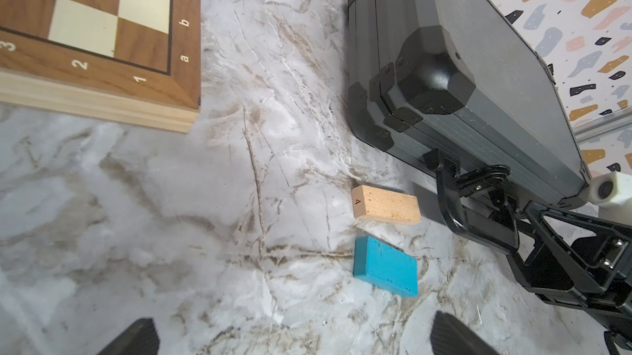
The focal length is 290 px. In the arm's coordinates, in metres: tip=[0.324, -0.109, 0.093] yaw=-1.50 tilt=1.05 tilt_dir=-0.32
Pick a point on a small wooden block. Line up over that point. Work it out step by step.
Small wooden block: pixel (380, 205)
Going straight down, the gripper lands at: (211, 328)
Gap right in the picture ≈ 0.133 m
Gap up in the picture ≈ 0.088 m
Picture right, in the arm's axes = (cos(yaw), sin(yaw)) = (cos(-1.50), sin(-1.50)) = (0.071, -0.997)
Picture up, in the arm's axes = (-sin(yaw), cos(yaw)) = (0.997, 0.071)
Move = gap right * picture right + gap up * picture up = 0.133 * (0.071, -0.997) + 0.088 * (0.997, 0.071) = (0.097, -0.126) m
Goal = tip + move = (0.324, -0.109) + (0.097, -0.126) = (0.421, -0.235) m
Length of the move = sqrt(0.097^2 + (-0.126)^2) = 0.159 m
Lined up to begin with (within 0.02 m)? 0.159 >= 0.02, so no
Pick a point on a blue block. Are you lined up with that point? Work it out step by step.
Blue block: pixel (386, 267)
Going straight down, the gripper lands at: (211, 328)
Gap right in the picture ≈ 0.131 m
Gap up in the picture ≈ 0.039 m
Picture right, in the arm's axes = (cos(yaw), sin(yaw)) = (cos(-1.50), sin(-1.50)) = (0.071, -0.997)
Picture up, in the arm's axes = (-sin(yaw), cos(yaw)) = (0.997, 0.071)
Move = gap right * picture right + gap up * picture up = 0.131 * (0.071, -0.997) + 0.039 * (0.997, 0.071) = (0.048, -0.128) m
Goal = tip + move = (0.324, -0.109) + (0.048, -0.128) = (0.372, -0.237) m
Length of the move = sqrt(0.048^2 + (-0.128)^2) = 0.137 m
Lined up (within 0.02 m)? 0.137 >= 0.02, so no
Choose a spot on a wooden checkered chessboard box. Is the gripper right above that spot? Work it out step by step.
Wooden checkered chessboard box: pixel (46, 0)
Going straight down, the gripper lands at: (211, 328)
Gap right in the picture ≈ -0.110 m
Gap up in the picture ≈ 0.131 m
Picture right, in the arm's axes = (cos(yaw), sin(yaw)) = (cos(-1.50), sin(-1.50)) = (0.071, -0.997)
Picture up, in the arm's axes = (-sin(yaw), cos(yaw)) = (0.997, 0.071)
Move = gap right * picture right + gap up * picture up = -0.110 * (0.071, -0.997) + 0.131 * (0.997, 0.071) = (0.123, 0.119) m
Goal = tip + move = (0.324, -0.109) + (0.123, 0.119) = (0.447, 0.010) m
Length of the move = sqrt(0.123^2 + 0.119^2) = 0.171 m
Lined up (within 0.02 m)? 0.171 >= 0.02, so no
